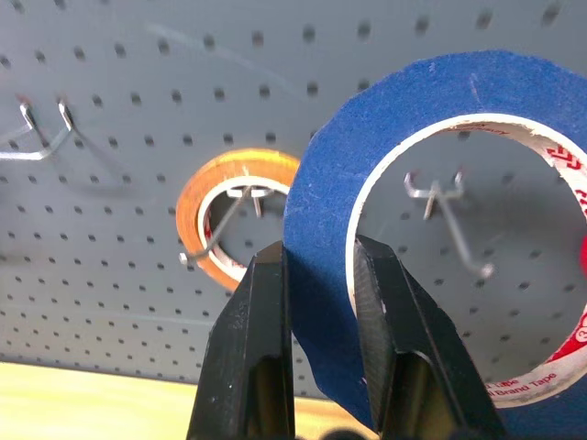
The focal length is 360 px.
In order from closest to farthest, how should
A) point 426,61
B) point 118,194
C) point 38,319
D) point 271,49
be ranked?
1. point 426,61
2. point 271,49
3. point 118,194
4. point 38,319

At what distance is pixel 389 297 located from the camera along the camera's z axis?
7.3 centimetres

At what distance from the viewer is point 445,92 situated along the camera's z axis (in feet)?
0.30

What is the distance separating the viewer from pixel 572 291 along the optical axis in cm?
21.8

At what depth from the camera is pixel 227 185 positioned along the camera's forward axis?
0.674 feet

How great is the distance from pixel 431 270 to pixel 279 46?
0.16 metres

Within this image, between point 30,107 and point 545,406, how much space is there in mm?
277

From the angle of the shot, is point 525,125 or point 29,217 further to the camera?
point 29,217

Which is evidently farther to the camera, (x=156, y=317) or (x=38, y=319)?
(x=38, y=319)

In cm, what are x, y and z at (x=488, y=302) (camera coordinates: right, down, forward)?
(13.0, 5.4, 23.3)

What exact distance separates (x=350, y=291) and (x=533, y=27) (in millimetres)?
147

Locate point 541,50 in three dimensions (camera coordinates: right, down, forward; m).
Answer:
(0.111, -0.074, 0.157)

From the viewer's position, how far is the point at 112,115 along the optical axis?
0.676ft

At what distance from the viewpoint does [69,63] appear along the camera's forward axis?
0.19 meters

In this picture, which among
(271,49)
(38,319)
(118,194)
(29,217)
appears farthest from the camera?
(38,319)

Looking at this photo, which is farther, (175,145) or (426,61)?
(175,145)

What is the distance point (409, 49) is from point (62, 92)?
0.19 m

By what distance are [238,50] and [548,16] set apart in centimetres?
13.6

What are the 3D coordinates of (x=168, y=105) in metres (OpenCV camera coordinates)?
(-0.066, -0.062, 0.197)

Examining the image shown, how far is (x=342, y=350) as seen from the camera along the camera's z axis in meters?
0.09

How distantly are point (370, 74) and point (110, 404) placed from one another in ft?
1.18

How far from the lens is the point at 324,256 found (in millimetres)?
94

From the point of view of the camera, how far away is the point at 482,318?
242 millimetres
